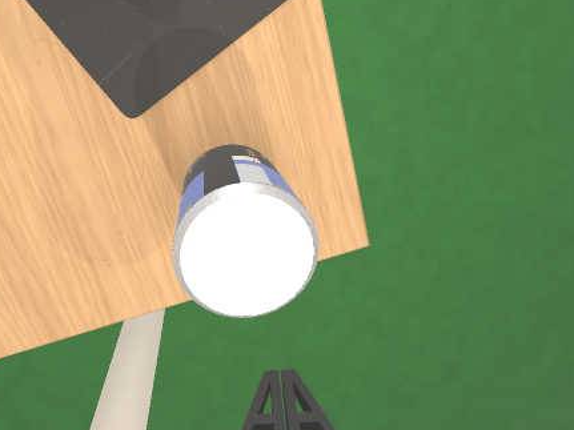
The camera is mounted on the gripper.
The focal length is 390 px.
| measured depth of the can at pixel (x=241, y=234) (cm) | 19 |
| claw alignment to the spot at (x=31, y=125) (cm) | left: 16 / up: 4 |
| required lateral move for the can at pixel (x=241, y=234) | left |
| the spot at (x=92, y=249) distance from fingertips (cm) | 21 |
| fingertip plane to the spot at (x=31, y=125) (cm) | 17 |
